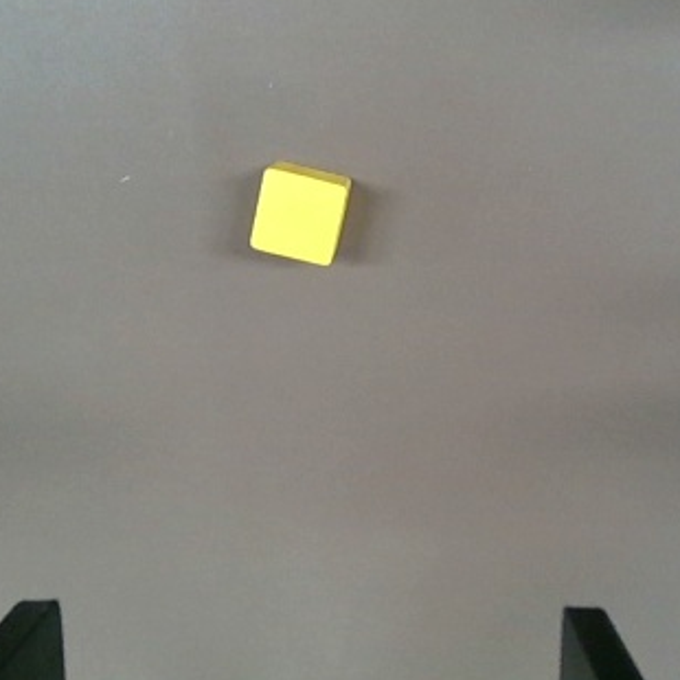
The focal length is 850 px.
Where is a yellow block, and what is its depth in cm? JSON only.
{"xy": [299, 216], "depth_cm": 50.8}
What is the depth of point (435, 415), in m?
0.589
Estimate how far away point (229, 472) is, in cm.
60.6
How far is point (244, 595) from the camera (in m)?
0.632
